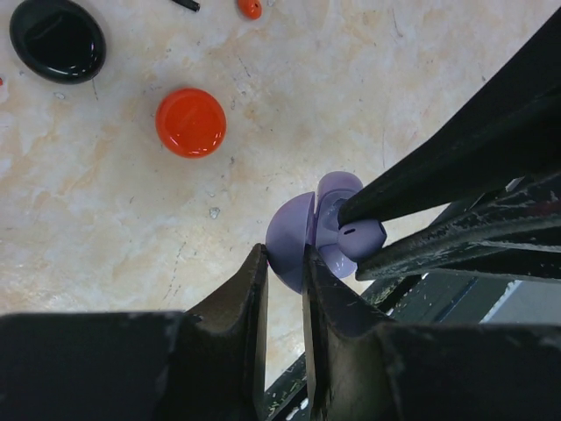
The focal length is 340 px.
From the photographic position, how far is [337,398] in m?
0.062

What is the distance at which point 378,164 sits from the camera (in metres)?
0.328

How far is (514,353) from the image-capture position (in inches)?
1.26

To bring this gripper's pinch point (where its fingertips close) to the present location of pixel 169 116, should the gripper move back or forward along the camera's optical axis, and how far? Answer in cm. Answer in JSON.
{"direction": "forward", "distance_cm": 8.2}

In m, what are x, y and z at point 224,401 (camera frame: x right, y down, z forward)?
(-0.011, 0.036, 0.065)

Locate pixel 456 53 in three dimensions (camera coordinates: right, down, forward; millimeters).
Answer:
(173, -159, 342)

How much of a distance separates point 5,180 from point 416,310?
1.268 ft

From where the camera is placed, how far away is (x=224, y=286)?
10.0cm

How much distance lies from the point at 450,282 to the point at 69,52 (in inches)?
16.23

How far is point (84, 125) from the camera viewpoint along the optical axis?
9.03 inches

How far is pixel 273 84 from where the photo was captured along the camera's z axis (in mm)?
275

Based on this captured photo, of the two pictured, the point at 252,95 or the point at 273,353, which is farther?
the point at 273,353

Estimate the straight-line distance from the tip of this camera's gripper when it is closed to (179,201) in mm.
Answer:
142

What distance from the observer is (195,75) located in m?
0.251

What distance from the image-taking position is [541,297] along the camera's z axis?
46.8 cm

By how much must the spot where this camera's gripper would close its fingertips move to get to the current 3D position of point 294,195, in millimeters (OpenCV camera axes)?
(8, -33, 150)

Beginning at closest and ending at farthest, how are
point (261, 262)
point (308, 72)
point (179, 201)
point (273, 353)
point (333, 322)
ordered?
1. point (333, 322)
2. point (261, 262)
3. point (179, 201)
4. point (308, 72)
5. point (273, 353)

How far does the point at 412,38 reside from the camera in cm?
31.8

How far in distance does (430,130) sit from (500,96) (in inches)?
10.89

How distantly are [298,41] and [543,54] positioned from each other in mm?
223

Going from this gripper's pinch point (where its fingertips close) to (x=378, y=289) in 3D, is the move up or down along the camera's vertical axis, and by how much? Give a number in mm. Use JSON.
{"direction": "down", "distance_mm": 63}

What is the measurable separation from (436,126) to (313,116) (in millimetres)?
141

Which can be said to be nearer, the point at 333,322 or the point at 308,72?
the point at 333,322

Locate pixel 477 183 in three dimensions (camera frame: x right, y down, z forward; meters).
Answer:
(0.066, -0.009, 0.117)

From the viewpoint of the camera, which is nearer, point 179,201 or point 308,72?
point 179,201

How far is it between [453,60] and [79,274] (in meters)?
0.387

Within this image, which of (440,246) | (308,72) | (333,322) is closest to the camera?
(333,322)
